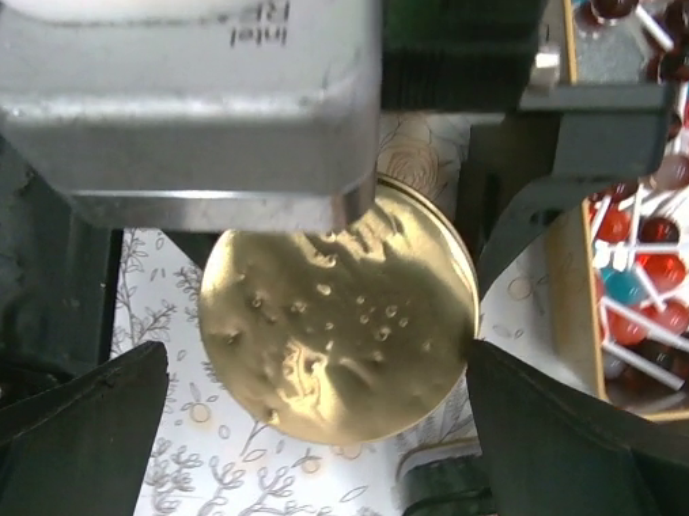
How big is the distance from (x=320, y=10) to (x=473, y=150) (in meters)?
0.145

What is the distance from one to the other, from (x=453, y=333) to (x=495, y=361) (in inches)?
0.99

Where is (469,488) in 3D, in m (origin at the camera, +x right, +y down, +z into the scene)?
(0.044, 0.081, 0.185)

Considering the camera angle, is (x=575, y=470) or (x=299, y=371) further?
(x=299, y=371)

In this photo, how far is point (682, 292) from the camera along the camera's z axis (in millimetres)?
203

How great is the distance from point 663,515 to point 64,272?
24.1 cm

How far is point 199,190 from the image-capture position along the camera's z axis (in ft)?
0.201

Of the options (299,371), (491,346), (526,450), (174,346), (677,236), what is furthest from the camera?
(174,346)

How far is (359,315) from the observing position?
15.3 cm

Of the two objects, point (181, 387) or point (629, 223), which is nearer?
point (629, 223)

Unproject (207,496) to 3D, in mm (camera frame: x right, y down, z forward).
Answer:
(-64, 111, 240)

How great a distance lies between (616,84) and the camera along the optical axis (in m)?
0.104

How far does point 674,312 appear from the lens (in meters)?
0.202

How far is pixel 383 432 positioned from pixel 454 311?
4.3 centimetres

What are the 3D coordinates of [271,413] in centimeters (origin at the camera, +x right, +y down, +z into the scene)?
(-2.3, 4.8, 16.1)

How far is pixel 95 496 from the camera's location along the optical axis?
3.87 inches

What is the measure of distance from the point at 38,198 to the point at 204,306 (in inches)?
5.07

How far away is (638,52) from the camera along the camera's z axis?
203 mm

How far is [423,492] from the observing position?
0.190m

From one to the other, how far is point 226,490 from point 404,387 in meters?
0.130

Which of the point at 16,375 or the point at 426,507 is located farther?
the point at 16,375

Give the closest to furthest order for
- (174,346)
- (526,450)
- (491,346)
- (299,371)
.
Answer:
(526,450), (491,346), (299,371), (174,346)

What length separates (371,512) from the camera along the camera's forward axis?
0.767ft
